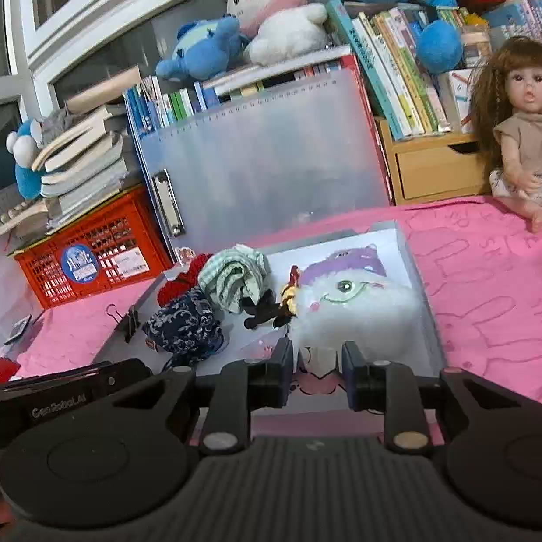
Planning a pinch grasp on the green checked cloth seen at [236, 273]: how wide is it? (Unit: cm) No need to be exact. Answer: Approx. 6 centimeters.
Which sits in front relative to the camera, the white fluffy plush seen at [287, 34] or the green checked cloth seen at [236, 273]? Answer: The green checked cloth.
